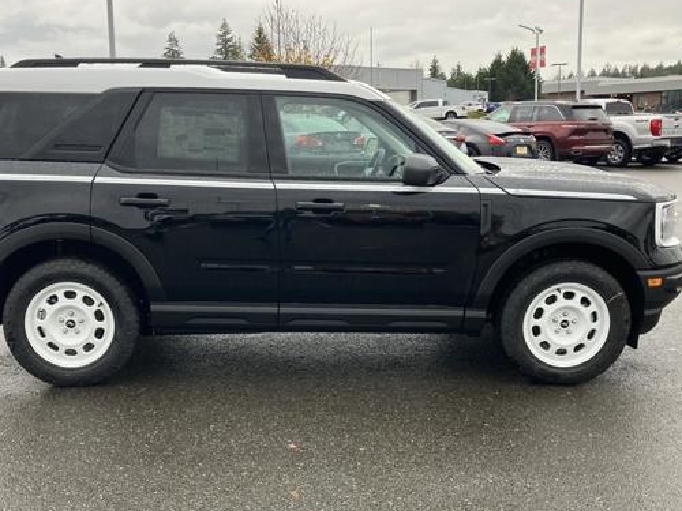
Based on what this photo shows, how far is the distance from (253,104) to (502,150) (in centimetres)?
1151

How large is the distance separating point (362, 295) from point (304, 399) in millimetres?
708

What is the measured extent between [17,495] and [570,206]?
131 inches

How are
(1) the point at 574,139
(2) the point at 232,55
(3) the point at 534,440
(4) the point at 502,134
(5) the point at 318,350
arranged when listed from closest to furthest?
(3) the point at 534,440
(5) the point at 318,350
(4) the point at 502,134
(1) the point at 574,139
(2) the point at 232,55

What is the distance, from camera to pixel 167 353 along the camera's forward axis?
5.17 meters

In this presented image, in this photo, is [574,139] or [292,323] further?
[574,139]

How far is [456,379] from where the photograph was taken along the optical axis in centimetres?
471

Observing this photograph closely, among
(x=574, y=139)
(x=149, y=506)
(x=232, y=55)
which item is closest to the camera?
(x=149, y=506)

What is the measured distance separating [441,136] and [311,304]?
1377 millimetres

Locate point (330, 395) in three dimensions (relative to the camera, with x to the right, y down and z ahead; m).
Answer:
(-0.06, 0.84, 4.39)

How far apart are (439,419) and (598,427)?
0.84 m

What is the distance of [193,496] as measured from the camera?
10.5ft

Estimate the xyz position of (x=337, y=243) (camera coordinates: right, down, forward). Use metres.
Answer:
(-0.02, -0.07, 4.31)

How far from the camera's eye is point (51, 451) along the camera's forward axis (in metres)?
3.61

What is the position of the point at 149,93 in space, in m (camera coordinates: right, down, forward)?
(-1.14, -0.96, 4.33)

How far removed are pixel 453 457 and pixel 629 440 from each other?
0.96m

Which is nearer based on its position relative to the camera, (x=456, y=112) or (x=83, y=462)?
(x=83, y=462)

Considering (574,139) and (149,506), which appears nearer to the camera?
(149,506)

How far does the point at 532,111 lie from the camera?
19.6 metres

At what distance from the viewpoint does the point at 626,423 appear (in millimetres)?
4078

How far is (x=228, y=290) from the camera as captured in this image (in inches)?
172

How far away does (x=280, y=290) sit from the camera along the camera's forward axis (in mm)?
4379

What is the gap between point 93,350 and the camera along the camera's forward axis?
4439 millimetres
